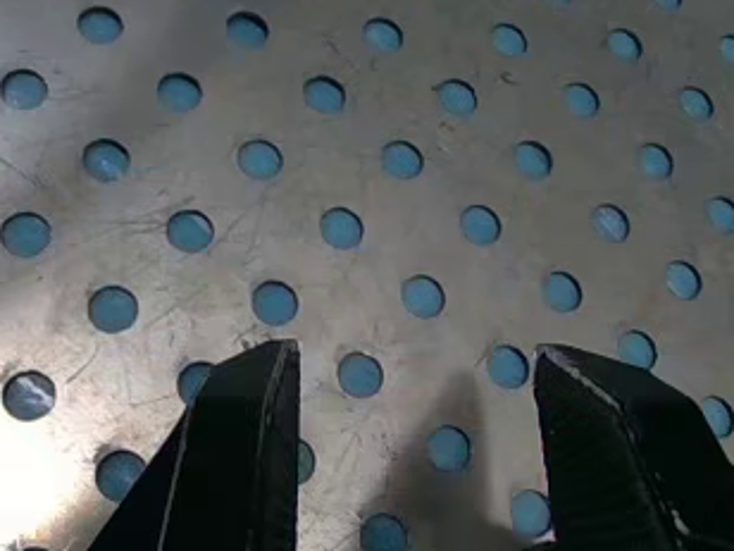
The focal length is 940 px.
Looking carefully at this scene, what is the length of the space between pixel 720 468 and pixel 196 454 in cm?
4.1

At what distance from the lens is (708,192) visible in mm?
152

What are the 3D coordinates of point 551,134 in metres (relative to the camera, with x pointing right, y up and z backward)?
(0.028, 0.022, -0.147)

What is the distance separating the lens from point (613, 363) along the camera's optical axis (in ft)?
0.307

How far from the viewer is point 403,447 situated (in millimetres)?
123

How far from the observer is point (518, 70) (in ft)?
0.488

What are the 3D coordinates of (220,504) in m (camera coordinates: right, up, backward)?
(-0.011, -0.017, -0.070)

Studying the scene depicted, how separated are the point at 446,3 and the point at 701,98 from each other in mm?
46

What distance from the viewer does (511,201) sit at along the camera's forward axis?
0.461 ft

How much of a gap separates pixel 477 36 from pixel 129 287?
0.224 feet

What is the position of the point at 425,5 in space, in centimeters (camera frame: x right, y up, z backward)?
(0.9, 4.2, -14.7)

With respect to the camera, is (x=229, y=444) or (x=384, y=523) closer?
(x=229, y=444)

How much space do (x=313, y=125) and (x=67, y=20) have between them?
37 millimetres

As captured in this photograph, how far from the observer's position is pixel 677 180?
0.151 m

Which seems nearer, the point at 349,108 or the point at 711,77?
the point at 349,108

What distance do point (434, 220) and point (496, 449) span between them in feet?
0.110

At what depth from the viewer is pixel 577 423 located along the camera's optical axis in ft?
0.295

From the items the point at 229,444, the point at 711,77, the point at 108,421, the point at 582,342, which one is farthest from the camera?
the point at 711,77

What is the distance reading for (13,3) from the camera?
0.127 meters

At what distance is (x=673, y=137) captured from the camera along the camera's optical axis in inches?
6.05

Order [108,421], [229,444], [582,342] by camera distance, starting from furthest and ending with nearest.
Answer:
[582,342] → [108,421] → [229,444]

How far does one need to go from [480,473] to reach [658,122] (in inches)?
2.62

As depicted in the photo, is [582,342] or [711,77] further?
[711,77]
